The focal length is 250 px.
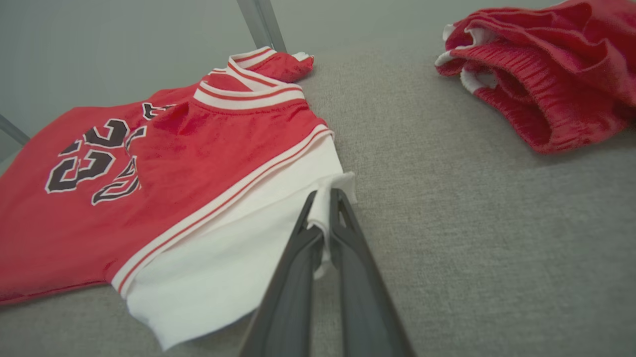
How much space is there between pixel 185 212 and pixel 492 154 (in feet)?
0.648

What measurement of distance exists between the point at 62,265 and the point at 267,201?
0.488ft

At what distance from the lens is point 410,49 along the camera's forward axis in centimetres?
26.8

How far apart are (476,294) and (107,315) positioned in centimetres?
20.2

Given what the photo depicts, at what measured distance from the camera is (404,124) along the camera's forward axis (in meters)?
0.183

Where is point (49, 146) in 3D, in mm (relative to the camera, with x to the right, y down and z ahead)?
(-324, -39, 280)

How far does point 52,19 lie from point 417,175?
96.3 centimetres

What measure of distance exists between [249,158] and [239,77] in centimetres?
9.8

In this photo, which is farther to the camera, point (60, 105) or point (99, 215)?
point (60, 105)

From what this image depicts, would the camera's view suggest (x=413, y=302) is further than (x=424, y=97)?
No

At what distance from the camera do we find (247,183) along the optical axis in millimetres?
166

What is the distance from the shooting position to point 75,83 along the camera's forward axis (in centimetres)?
71.7

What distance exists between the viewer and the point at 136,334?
131 mm

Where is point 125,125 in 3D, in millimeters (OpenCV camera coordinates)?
(-217, -60, 271)

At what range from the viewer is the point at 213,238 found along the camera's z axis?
0.134 meters

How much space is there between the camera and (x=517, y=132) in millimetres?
150

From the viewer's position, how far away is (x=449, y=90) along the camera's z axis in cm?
19.7

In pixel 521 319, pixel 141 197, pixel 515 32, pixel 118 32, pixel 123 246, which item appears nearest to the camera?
pixel 521 319

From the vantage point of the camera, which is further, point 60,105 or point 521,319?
point 60,105

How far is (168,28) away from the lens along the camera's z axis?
1.993 feet

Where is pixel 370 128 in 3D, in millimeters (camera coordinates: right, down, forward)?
(40, -38, 188)

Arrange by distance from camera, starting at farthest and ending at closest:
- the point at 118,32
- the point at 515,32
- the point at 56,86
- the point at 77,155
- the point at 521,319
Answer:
the point at 56,86 → the point at 118,32 → the point at 77,155 → the point at 515,32 → the point at 521,319
